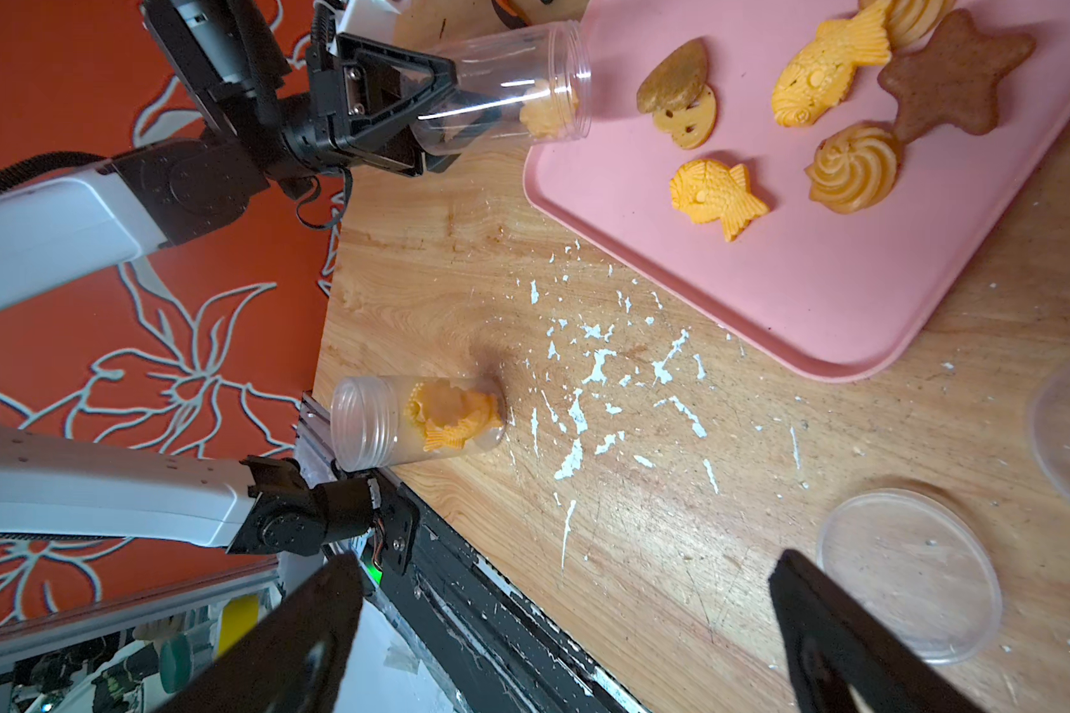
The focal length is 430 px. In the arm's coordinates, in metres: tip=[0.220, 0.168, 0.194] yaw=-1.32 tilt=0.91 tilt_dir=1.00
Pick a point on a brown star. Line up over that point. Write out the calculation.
Brown star: at (942, 80)
Spot straight below the gripper: (794, 476)
Offset right in the picture: about 0.077 m
Offset up in the picture: about 0.169 m
Picture right, in the arm's axes = (cos(yaw), sin(yaw)) = (cos(-1.32), sin(-1.32)) = (0.248, -0.969)
Picture up, in the arm's axes = (-sin(yaw), cos(yaw)) = (0.969, 0.248)
Move = offset right * picture right + offset up * picture up = 0.077 * (0.248, -0.969) + 0.169 * (0.969, 0.248) = (0.183, -0.033) m
New position = tip + move = (0.220, 0.168) + (0.183, -0.033) = (0.403, 0.135) m
Length of the move = sqrt(0.183^2 + (-0.033)^2) = 0.186 m
Lined up before moving (within 0.02 m)? 0.186 >= 0.02, so no
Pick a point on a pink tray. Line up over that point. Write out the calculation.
Pink tray: at (828, 287)
Spot straight below the gripper: (794, 476)
Offset right in the picture: about 0.024 m
Offset up in the picture: about 0.093 m
Picture right, in the arm's axes = (cos(yaw), sin(yaw)) = (cos(-1.32), sin(-1.32)) = (0.248, -0.969)
Picture up, in the arm's axes = (-sin(yaw), cos(yaw)) = (0.969, 0.248)
Move = offset right * picture right + offset up * picture up = 0.024 * (0.248, -0.969) + 0.093 * (0.969, 0.248) = (0.096, 0.000) m
New position = tip + move = (0.220, 0.168) + (0.096, 0.000) = (0.316, 0.168) m
Length of the move = sqrt(0.096^2 + 0.000^2) = 0.096 m
Lined up before moving (within 0.02 m)? 0.096 >= 0.02, so no
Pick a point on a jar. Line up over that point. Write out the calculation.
Jar: at (400, 418)
Spot straight below the gripper: (794, 476)
Offset right in the picture: about -0.234 m
Offset up in the picture: about 0.024 m
Picture right, in the arm's axes = (cos(yaw), sin(yaw)) = (cos(-1.32), sin(-1.32)) = (0.248, -0.969)
Picture up, in the arm's axes = (-sin(yaw), cos(yaw)) = (0.969, 0.248)
Move = offset right * picture right + offset up * picture up = -0.234 * (0.248, -0.969) + 0.024 * (0.969, 0.248) = (-0.035, 0.233) m
New position = tip + move = (0.220, 0.168) + (-0.035, 0.233) = (0.185, 0.401) m
Length of the move = sqrt((-0.035)^2 + 0.233^2) = 0.236 m
Lined up before moving (within 0.02 m)? 0.236 >= 0.02, so no
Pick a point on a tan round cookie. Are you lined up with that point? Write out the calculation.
Tan round cookie: at (671, 85)
Spot straight below the gripper: (794, 476)
Offset right in the picture: about -0.049 m
Offset up in the picture: about 0.226 m
Picture right, in the arm's axes = (cos(yaw), sin(yaw)) = (cos(-1.32), sin(-1.32)) = (0.248, -0.969)
Picture up, in the arm's axes = (-sin(yaw), cos(yaw)) = (0.969, 0.248)
Move = offset right * picture right + offset up * picture up = -0.049 * (0.248, -0.969) + 0.226 * (0.969, 0.248) = (0.207, 0.104) m
New position = tip + move = (0.220, 0.168) + (0.207, 0.104) = (0.427, 0.272) m
Length of the move = sqrt(0.207^2 + 0.104^2) = 0.232 m
Lined up (within 0.02 m)? 0.232 >= 0.02, so no
